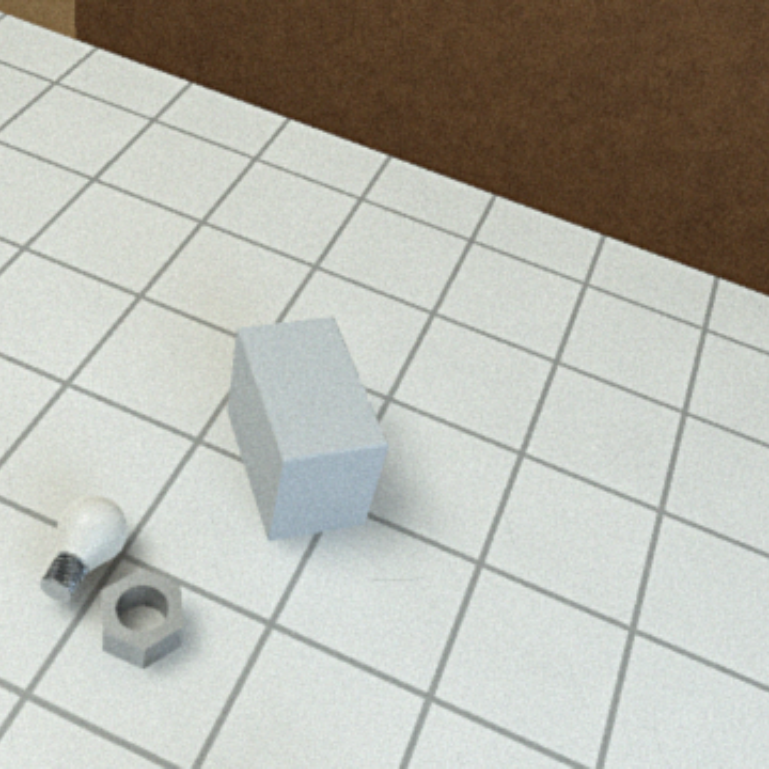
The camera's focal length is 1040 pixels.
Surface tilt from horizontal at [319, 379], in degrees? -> 0
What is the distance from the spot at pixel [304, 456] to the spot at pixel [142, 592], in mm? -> 71
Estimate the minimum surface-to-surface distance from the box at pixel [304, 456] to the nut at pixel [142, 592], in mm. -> 41
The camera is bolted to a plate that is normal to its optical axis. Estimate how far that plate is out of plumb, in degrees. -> 47
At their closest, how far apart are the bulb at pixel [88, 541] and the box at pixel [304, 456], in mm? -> 49
